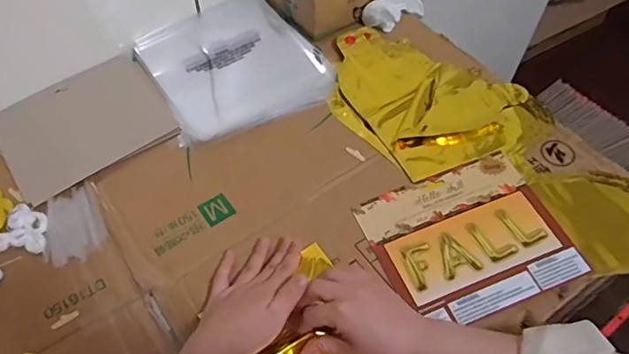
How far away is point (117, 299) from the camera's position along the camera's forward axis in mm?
501

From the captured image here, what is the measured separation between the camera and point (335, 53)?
0.71 meters

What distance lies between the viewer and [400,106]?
0.65 m

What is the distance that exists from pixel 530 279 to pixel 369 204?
18.0cm

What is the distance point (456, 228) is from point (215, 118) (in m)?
0.49

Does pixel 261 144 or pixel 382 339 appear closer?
pixel 382 339

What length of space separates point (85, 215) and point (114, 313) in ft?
0.40

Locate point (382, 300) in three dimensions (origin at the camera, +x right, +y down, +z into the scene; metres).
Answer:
(0.060, 0.110, 0.451)

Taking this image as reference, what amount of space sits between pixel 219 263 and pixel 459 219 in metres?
0.26

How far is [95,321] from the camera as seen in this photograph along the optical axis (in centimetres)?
48.7

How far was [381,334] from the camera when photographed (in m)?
0.44

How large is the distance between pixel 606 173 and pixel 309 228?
0.35 meters

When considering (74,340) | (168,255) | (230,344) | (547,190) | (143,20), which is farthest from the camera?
(143,20)

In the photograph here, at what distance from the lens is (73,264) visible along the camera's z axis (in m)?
0.52

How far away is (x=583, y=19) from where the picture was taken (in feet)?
5.23

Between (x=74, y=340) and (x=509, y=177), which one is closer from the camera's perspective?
(x=74, y=340)

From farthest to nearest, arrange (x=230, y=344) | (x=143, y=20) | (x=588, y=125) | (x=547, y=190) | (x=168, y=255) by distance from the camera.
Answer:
1. (x=588, y=125)
2. (x=143, y=20)
3. (x=547, y=190)
4. (x=168, y=255)
5. (x=230, y=344)

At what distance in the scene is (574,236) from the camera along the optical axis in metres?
0.56

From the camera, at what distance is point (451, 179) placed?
1.937ft

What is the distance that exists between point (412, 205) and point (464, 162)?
90mm

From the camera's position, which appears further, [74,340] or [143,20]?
[143,20]

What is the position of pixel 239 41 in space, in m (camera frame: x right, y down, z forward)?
(-0.107, -0.192, 0.717)

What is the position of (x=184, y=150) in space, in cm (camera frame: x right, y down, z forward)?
(-15.9, -3.2, 60.7)
